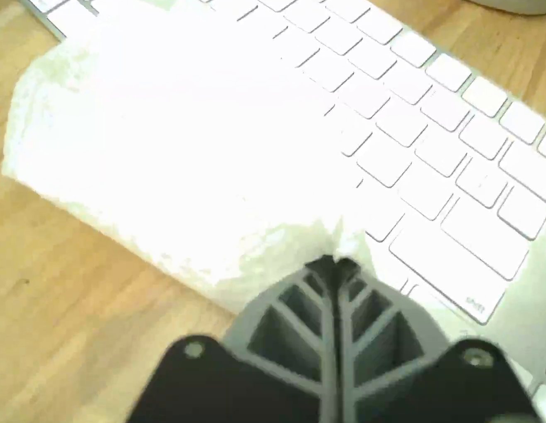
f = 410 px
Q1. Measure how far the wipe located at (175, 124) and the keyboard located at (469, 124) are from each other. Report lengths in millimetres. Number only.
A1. 113

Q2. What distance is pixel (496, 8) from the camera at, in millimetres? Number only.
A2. 189

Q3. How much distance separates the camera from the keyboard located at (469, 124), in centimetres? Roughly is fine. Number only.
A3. 15

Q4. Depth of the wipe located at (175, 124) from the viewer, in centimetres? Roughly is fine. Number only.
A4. 14

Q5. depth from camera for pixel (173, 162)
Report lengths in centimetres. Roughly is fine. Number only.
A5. 13

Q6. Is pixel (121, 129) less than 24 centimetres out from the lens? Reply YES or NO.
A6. YES

